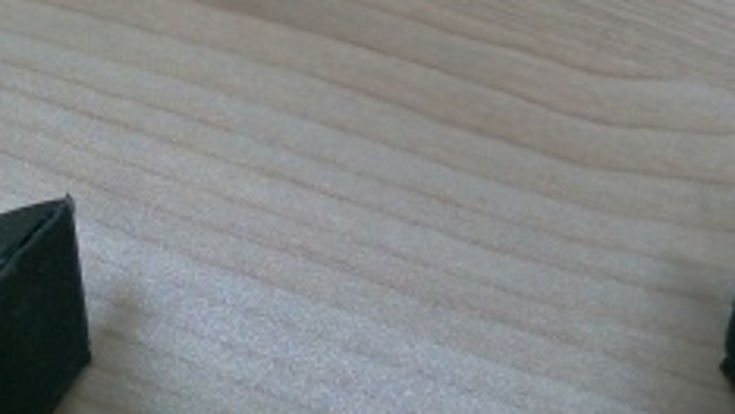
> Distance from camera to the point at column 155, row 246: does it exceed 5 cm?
Yep.
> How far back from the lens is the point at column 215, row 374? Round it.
10 cm.
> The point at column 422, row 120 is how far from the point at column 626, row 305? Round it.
4 cm.
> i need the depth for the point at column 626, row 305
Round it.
10 cm.
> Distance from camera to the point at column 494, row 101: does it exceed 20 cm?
Nope.
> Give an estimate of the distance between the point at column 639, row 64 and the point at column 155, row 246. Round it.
9 cm.
